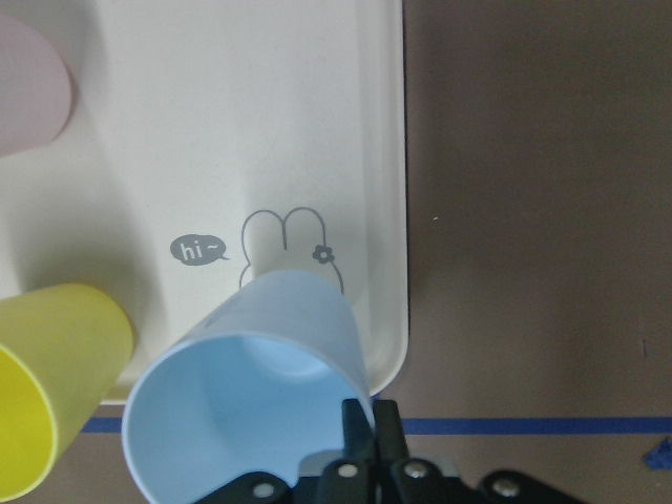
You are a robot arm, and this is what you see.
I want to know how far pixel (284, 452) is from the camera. 18.7 centimetres.
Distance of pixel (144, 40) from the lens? 21.9 centimetres.
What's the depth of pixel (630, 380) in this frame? 24.8 centimetres.
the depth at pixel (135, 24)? 21.7 centimetres.
